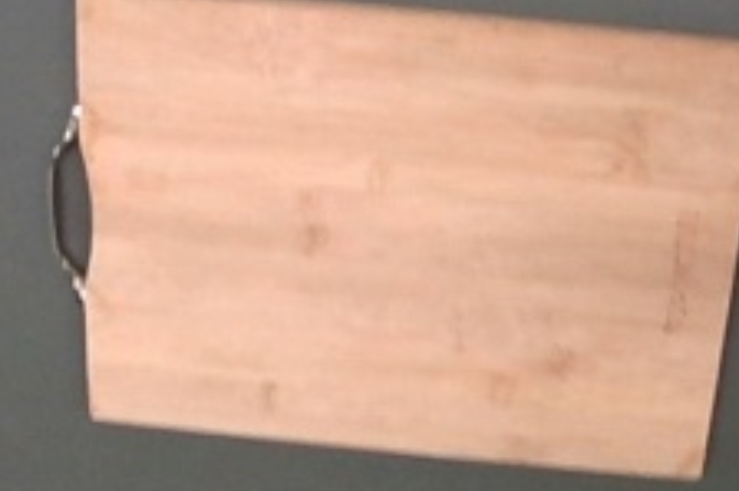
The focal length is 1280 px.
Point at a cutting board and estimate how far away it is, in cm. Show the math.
Position in the image: (440, 235)
Endpoints: (92, 203), (732, 261)
Apparent span = sqrt((732 - 92)^2 + (261 - 203)^2) = 643 px
Physical span: about 32.4 cm
Distance from the camera = focal length * physical span / apparent span = 1280 * 32.4 / 643 = 64.5 cm
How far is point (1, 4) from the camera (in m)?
0.627
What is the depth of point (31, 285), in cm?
67.5
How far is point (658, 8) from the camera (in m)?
0.612
